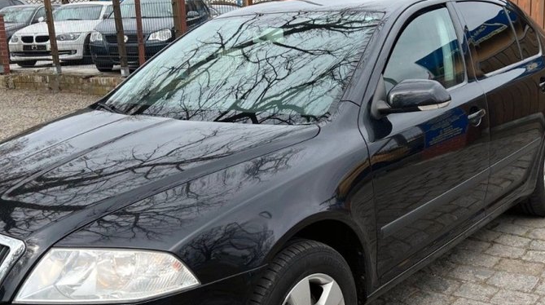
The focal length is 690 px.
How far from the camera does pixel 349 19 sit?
365 cm

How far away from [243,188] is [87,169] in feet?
2.23

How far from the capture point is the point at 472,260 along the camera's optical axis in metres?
4.42

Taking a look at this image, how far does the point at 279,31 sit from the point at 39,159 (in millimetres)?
1458

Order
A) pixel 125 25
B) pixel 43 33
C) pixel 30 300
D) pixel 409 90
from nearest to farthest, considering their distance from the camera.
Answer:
pixel 30 300 < pixel 409 90 < pixel 125 25 < pixel 43 33

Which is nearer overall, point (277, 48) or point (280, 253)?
point (280, 253)

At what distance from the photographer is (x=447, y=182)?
3615 millimetres

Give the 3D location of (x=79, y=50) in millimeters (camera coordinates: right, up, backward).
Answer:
(-4335, 2294, -15683)

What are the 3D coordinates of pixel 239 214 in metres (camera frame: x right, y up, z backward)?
(-0.12, -0.22, -2.49)

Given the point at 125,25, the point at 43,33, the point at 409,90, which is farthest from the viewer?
the point at 43,33

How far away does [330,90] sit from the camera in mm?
3229

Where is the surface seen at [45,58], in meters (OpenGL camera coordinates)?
(-5.30, 2.19, -16.27)

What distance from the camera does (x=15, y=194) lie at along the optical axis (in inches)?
105

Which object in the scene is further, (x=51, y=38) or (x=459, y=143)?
(x=51, y=38)

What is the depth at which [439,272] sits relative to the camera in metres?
4.24

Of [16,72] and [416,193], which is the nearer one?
[416,193]

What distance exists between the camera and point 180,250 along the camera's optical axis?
7.61ft

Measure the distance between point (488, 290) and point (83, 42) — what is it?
1329cm

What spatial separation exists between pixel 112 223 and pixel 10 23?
57.7 ft

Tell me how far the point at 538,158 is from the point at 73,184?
3291 millimetres

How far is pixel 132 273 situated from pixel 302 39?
177 cm

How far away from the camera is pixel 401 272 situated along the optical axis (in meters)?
3.37

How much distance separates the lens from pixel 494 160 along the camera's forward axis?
4.06m
